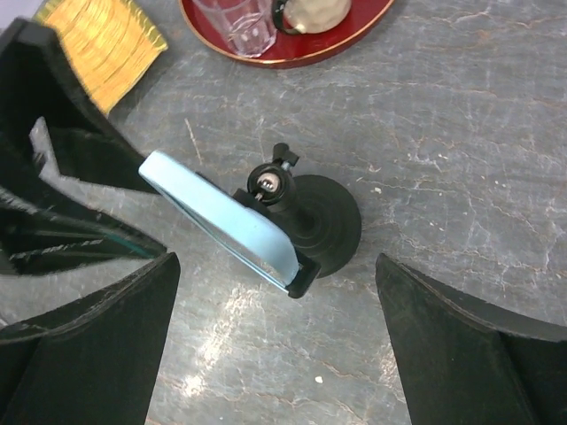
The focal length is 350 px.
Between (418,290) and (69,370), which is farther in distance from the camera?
(418,290)

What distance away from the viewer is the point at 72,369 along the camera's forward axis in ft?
0.24

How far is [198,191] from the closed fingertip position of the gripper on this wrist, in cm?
4.4

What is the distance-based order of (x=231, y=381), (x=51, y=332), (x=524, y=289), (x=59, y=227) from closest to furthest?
1. (x=51, y=332)
2. (x=59, y=227)
3. (x=524, y=289)
4. (x=231, y=381)

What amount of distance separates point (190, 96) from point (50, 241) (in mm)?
311

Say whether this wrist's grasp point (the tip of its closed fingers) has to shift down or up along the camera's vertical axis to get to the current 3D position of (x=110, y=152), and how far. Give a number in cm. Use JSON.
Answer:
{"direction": "up", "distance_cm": 5.9}

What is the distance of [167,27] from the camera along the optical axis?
482 mm

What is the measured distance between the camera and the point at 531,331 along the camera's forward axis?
67mm

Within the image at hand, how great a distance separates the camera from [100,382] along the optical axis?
8.4 cm

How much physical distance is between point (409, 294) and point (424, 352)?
0.059ft

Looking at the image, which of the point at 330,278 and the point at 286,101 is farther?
the point at 286,101

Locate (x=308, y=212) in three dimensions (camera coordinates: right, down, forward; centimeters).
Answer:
(2.8, -0.1, 36.0)

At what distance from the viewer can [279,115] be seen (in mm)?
415

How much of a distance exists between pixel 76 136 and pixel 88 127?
11 mm

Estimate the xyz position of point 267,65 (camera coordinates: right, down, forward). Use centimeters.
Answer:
(-1.7, -17.9, 41.6)

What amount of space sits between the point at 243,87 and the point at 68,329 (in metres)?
0.41

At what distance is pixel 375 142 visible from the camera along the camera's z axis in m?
0.38

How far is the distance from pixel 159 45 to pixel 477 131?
0.39m

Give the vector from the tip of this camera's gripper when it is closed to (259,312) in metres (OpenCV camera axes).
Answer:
(-0.022, 0.086, 0.221)

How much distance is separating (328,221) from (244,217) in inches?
9.24

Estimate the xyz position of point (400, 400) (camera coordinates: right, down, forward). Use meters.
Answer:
(0.111, 0.177, 0.324)

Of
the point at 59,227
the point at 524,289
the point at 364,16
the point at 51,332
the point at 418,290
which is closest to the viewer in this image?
the point at 51,332

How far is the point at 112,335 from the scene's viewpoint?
90 mm

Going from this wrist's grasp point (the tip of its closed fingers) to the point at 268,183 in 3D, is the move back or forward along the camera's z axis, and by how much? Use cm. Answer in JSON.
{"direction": "forward", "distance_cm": 6.3}

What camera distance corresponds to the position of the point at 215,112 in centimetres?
43.5

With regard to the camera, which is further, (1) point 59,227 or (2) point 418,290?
(1) point 59,227

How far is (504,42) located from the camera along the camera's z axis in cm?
37.8
